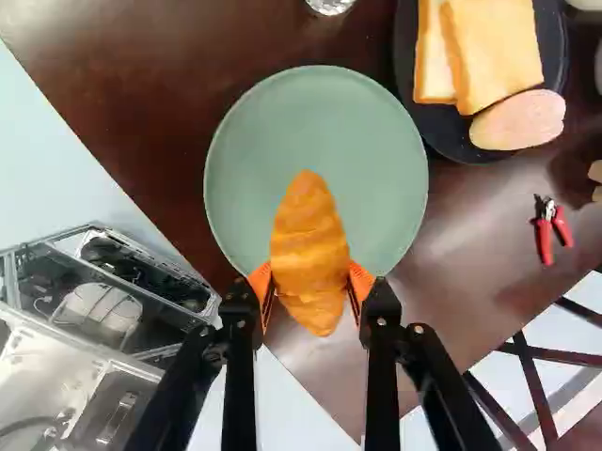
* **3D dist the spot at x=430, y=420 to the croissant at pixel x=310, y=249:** 0.108 m
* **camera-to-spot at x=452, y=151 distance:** 0.282 m
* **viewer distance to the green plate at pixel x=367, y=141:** 0.262 m
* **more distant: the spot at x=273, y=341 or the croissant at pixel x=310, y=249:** The spot at x=273, y=341
